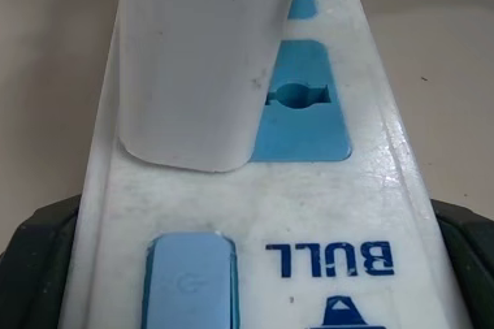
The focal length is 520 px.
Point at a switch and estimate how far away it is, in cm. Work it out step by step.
Position in the image: (190, 298)
Endpoints: (143, 302), (238, 302)
Span in pixels = 238 − 143 = 95 px
True span ≈ 1.3 cm
Depth = focal length × true span ÷ span in pixels = 520 × 1.3 ÷ 95 = 7.1 cm
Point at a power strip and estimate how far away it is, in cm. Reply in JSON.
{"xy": [368, 234], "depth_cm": 7.7}
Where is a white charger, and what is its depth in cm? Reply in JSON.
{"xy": [215, 5], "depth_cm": 6.5}
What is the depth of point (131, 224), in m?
0.078
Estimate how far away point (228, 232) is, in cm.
7.8
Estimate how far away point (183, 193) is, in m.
0.082
